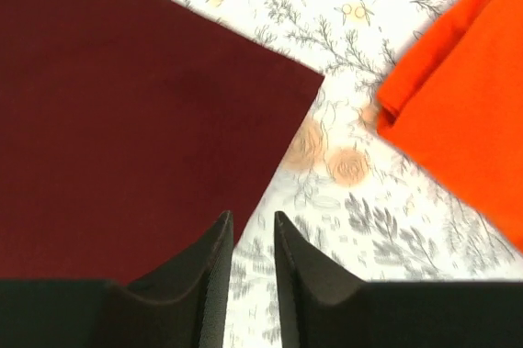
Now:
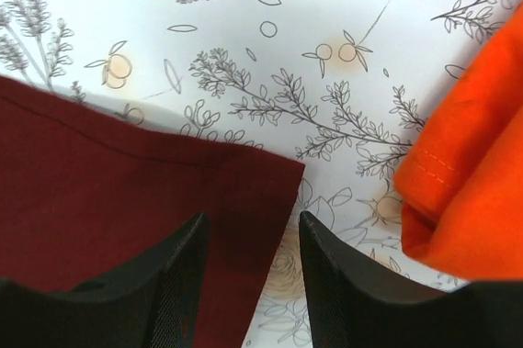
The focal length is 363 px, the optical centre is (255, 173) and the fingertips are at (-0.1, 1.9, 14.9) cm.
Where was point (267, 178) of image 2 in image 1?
[299, 82]
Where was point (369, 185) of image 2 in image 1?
[360, 98]
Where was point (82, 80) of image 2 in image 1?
out of view
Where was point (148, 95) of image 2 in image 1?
[234, 14]
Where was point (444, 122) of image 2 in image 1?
[408, 62]
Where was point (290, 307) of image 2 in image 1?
[297, 176]
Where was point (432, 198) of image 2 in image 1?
[397, 102]
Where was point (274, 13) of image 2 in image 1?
out of view
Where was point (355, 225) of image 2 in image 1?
[347, 123]
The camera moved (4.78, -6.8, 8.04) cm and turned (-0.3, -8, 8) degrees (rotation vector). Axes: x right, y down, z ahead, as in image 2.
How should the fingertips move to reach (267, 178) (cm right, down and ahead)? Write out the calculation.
Match in image 1: (299, 82)
Lens distortion: small
Corrected for the turn = (299, 82) rotated by (0.3, 8, -8) degrees = (338, 69)
Disparity in y = 69 - 178 = -109 px
Pixels from centre = 69 - 173 = -104 px
Depth = (focal length · move down - pixels from centre · move ahead) / disparity = (363 · (-6.8) - (-104) · 8.04) / (-109) = (-2468.4 - (-836.16)) / (-109) = -1632.24 / (-109) = 15.0 cm
Right of the camera = (x - centre x) · depth / focal length = (267 - 255) · 15.0 / 363 = 0.5 cm
Down from the camera = (y - centre y) · depth / focal length = (178 - 173) · 15.0 / 363 = 0.2 cm
Offset = (right, down, depth) - fingertips = (0.5, 0.2, 15.0) - (-0.1, 1.9, 14.9) = (0.6, -1.7, 0.1) cm
Between the fingers? maybe
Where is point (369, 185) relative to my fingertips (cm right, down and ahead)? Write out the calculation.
Match in image 1: (360, 98)
Lens distortion: small
Corrected for the turn = (360, 98) rotated by (0.3, 8, -8) degrees = (405, 74)
Disparity in y = 74 - 185 = -111 px
Pixels from centre = 74 - 173 = -99 px
Depth = (focal length · move down - pixels from centre · move ahead) / disparity = (363 · (-6.8) - (-99) · 8.04) / (-111) = (-2468.4 - (-795.96)) / (-111) = -1672.44 / (-111) = 15.1 cm
Right of the camera = (x - centre x) · depth / focal length = (369 - 255) · 15.1 / 363 = 4.7 cm
Down from the camera = (y - centre y) · depth / focal length = (185 - 173) · 15.1 / 363 = 0.5 cm
Offset = (right, down, depth) - fingertips = (4.7, 0.5, 15.1) - (-0.1, 1.9, 14.9) = (4.8, -1.4, 0.2) cm
Between the fingers? maybe
